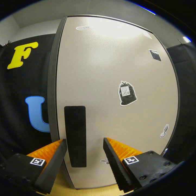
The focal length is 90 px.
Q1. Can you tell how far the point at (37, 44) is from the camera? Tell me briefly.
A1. That's 510 mm.

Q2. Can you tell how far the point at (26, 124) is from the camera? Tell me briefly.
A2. That's 461 mm.

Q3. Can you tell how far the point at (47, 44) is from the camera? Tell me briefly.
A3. That's 538 mm.

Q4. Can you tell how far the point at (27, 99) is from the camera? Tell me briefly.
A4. That's 482 mm.

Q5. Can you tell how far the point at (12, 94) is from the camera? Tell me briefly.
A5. That's 442 mm.

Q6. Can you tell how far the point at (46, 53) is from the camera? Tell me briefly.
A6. That's 539 mm.

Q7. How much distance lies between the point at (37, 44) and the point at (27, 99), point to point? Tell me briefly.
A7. Roughly 572 mm.

